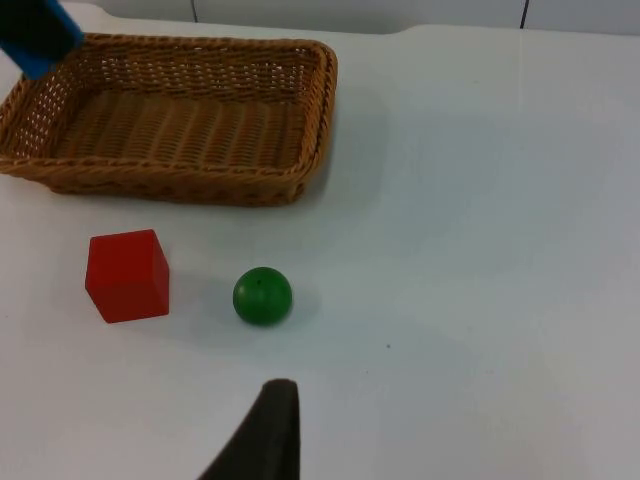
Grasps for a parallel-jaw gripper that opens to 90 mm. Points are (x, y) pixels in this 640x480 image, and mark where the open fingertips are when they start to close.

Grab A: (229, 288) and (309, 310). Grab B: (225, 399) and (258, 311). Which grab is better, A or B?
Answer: A

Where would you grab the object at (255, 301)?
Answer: [[220, 314], [305, 295]]

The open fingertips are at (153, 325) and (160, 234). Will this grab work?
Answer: Yes

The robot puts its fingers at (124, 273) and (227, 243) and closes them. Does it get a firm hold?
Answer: No

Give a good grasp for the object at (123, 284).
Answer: [[80, 312], [167, 244]]

